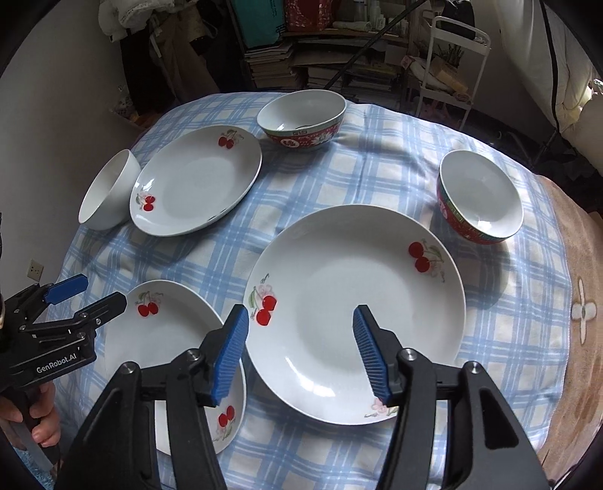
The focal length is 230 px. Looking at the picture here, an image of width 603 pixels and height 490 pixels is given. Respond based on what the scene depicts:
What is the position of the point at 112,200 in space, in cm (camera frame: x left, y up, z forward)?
(25.0, 6.7, 23.0)

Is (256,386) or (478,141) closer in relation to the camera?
(256,386)

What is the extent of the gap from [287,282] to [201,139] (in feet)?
0.835

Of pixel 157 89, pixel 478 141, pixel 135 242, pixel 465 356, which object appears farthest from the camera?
pixel 157 89

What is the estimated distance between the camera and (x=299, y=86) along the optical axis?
0.843 metres

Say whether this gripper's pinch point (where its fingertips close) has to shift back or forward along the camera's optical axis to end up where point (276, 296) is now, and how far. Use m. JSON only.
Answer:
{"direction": "forward", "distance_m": 0.080}

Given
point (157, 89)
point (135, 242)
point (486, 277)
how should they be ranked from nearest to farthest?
1. point (486, 277)
2. point (135, 242)
3. point (157, 89)

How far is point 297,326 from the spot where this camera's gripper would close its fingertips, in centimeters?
7.8

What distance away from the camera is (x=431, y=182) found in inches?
9.29

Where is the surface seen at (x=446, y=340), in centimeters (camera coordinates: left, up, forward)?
(-12.1, -7.5, 15.5)

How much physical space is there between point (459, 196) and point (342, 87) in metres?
0.886

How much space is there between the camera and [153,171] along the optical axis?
0.916 feet

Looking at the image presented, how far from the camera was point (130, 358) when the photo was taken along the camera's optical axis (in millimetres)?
193

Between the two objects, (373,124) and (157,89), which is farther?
(157,89)

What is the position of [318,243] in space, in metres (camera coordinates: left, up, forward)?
(-0.017, 0.006, 0.218)

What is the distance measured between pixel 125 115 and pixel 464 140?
125.1 cm

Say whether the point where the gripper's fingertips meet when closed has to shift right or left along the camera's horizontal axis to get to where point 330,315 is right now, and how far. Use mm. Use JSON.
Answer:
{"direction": "right", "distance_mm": 26}

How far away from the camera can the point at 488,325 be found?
6.59 inches

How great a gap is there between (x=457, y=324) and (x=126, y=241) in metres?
0.389

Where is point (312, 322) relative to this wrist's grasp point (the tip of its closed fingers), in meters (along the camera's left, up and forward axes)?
(-0.009, -0.028, 0.071)

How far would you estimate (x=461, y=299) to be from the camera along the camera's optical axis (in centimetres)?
15.9

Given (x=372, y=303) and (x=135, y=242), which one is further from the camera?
(x=135, y=242)

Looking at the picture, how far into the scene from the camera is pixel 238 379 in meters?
0.167

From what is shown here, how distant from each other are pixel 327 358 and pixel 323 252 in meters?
0.098

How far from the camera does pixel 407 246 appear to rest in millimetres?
202

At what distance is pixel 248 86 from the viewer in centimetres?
87.5

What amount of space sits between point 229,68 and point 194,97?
21.3 centimetres
